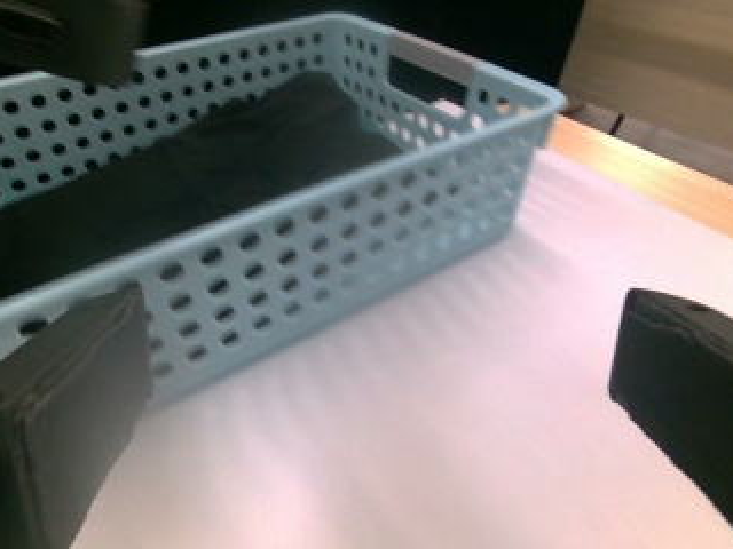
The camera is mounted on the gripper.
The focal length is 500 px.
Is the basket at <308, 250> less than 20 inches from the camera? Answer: yes
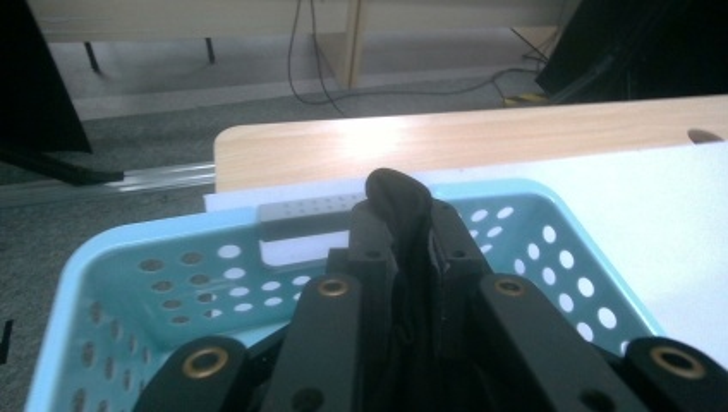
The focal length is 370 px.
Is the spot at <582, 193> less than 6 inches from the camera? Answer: no
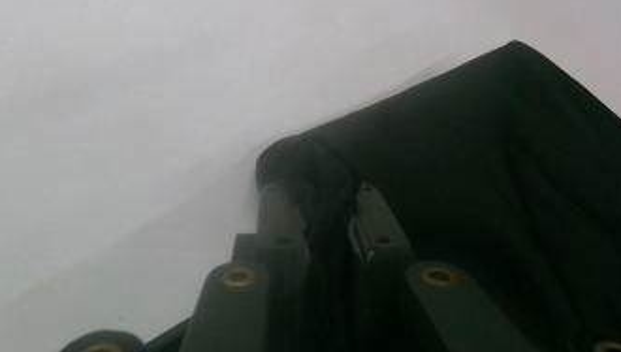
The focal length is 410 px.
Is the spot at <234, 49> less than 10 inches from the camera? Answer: yes
